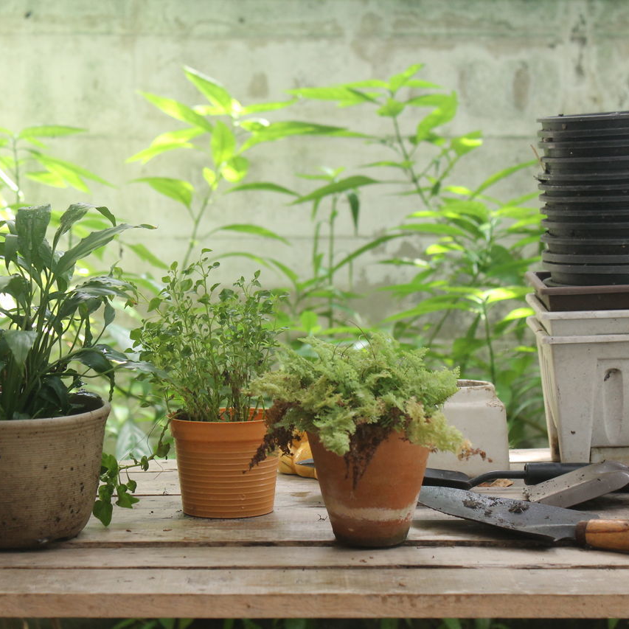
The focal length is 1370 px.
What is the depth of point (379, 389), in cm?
158.3
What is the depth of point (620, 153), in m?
1.868
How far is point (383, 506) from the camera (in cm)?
158.1
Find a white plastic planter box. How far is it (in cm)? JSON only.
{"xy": [476, 429], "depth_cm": 187.1}
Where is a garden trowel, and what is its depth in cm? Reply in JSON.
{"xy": [581, 484], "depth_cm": 170.2}
